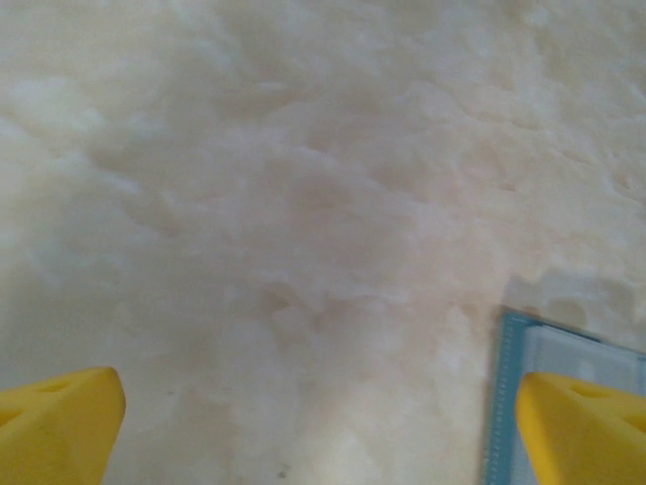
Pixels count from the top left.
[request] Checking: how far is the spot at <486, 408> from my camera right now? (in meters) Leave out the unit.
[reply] 0.183
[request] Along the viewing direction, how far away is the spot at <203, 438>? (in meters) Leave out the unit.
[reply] 0.151
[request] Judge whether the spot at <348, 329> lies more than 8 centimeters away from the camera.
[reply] Yes.
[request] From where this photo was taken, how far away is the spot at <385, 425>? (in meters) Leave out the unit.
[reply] 0.170
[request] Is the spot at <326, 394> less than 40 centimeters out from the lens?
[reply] Yes.
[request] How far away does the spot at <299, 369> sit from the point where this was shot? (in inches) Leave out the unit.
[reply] 6.6
